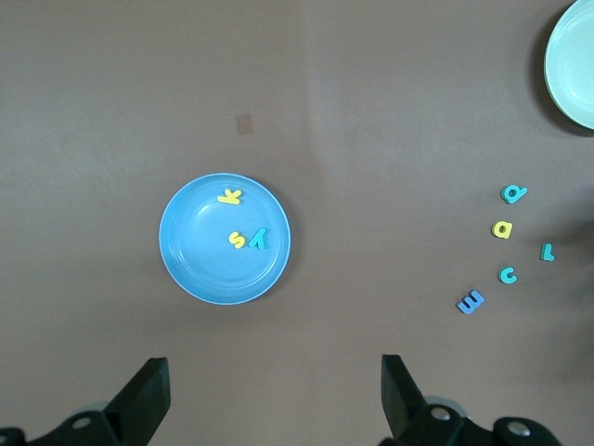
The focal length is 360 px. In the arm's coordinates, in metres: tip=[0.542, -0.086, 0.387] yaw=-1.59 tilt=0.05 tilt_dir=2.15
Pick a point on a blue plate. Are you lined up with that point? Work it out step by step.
Blue plate: pixel (221, 273)
Where the gripper would land: (304, 237)
Error right in the picture ≈ -0.130 m
Error up in the picture ≈ -0.055 m
Picture right, in the arm's axes = (cos(yaw), sin(yaw)) = (cos(-1.59), sin(-1.59)) = (-0.019, -1.000)
Picture up, in the arm's axes = (-sin(yaw), cos(yaw)) = (1.000, -0.019)
Move = error right × picture right + error up × picture up = -0.130 × (-0.019, -1.000) + (-0.055) × (1.000, -0.019) = (-0.053, 0.131) m
New position = tip + move = (0.542, -0.086) + (-0.053, 0.131) = (0.489, 0.045) m
Length of the move = √((-0.053)² + 0.131²) = 0.141 m
Lined up (within 0.02 m)? 0.141 ≥ 0.02, so no
